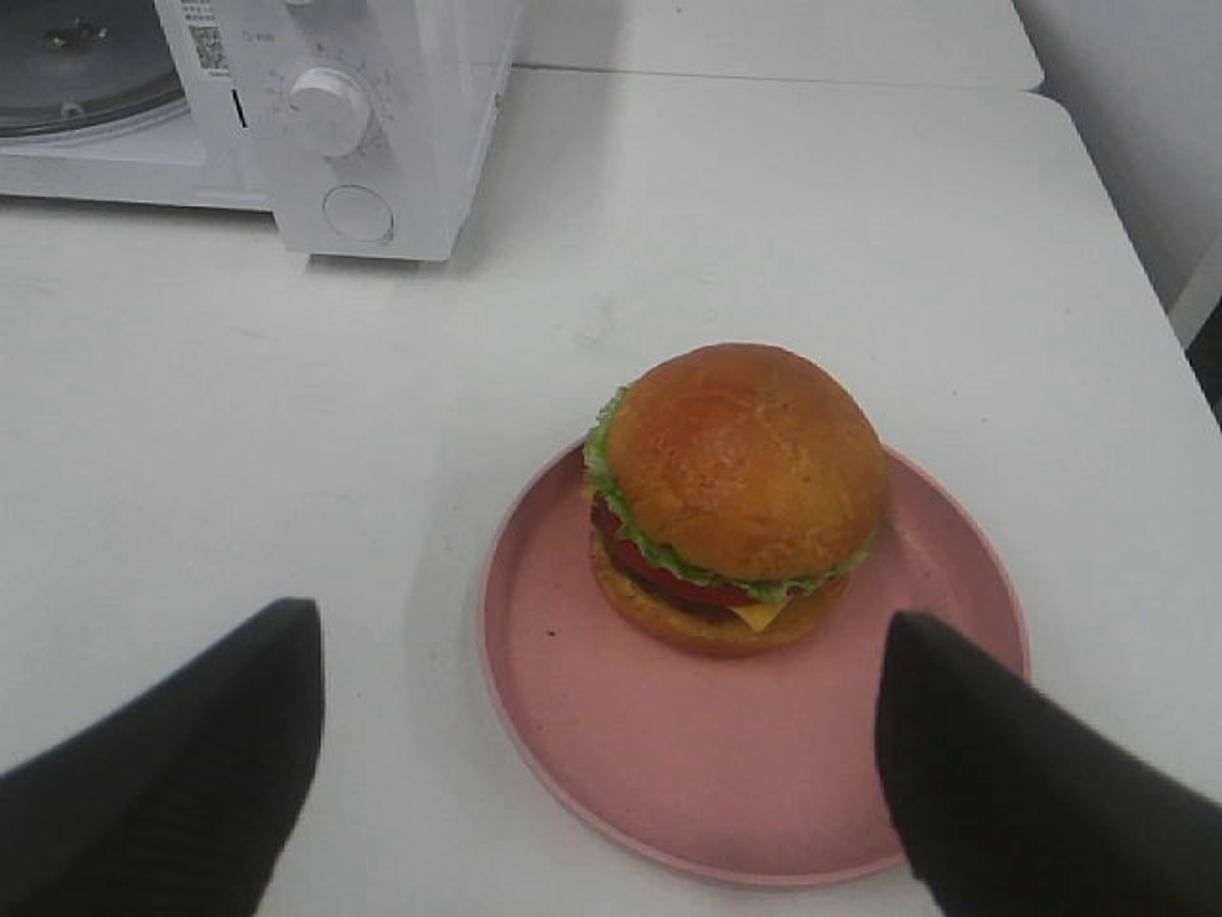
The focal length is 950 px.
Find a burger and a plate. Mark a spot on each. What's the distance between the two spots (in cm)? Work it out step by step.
Burger: pixel (736, 497), depth: about 33.1 cm
Plate: pixel (745, 767), depth: about 34.5 cm
Gap across the image: about 9.8 cm
Depth gap = 34.5 - 33.1 = 1.4 cm
Total distance = sqrt(gap across the image^2 + depth gap^2) = sqrt(9.8^2 + 1.4^2) = 9.9 cm
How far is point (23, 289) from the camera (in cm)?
52.4
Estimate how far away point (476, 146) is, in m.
0.56
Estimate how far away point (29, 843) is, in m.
0.07
